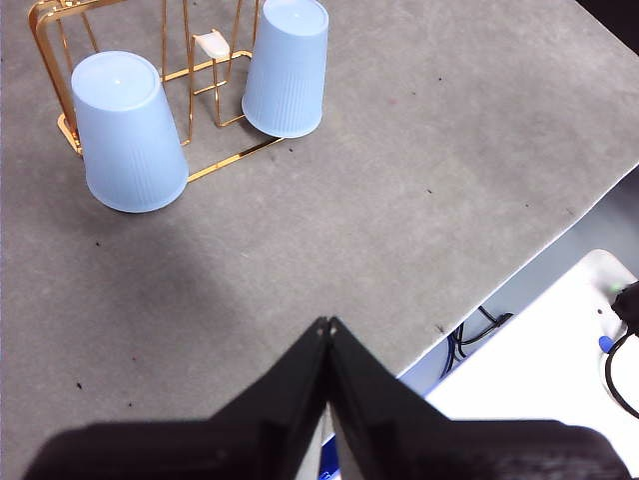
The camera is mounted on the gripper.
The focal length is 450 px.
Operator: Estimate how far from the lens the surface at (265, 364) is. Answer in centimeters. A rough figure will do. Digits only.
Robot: 40
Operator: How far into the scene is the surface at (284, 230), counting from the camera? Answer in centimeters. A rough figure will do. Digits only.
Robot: 46
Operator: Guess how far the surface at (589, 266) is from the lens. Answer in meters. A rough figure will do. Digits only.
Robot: 0.53
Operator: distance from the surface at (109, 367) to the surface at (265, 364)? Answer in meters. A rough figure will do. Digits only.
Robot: 0.13
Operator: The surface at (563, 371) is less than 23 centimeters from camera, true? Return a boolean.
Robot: False
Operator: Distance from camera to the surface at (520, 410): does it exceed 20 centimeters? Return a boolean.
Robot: True
